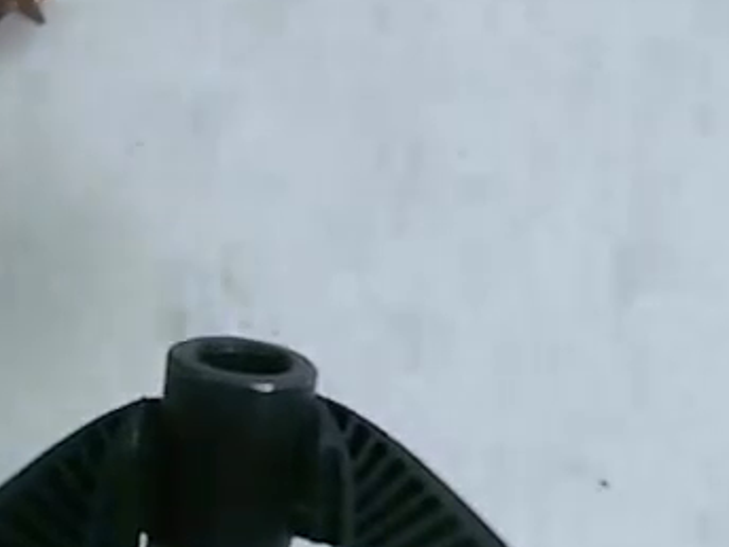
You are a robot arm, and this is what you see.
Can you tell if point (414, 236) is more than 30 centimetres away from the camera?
no
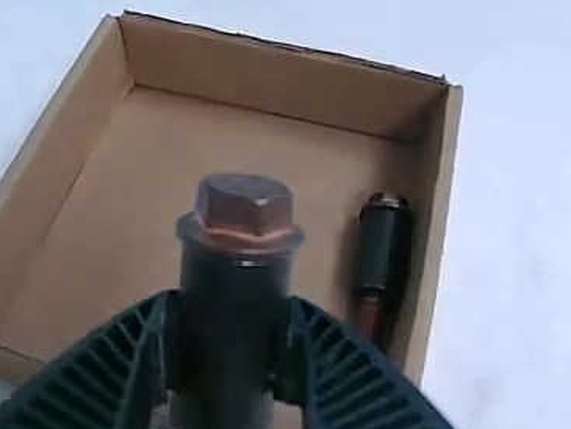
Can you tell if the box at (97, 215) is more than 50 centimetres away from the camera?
no
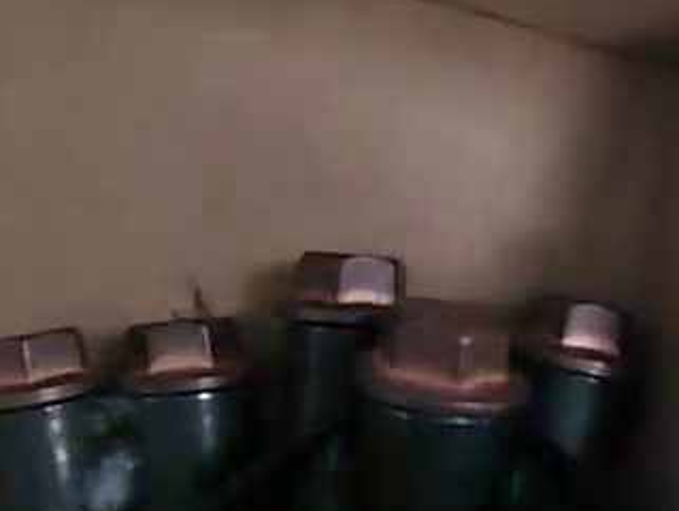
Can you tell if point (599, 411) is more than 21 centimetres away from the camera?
no
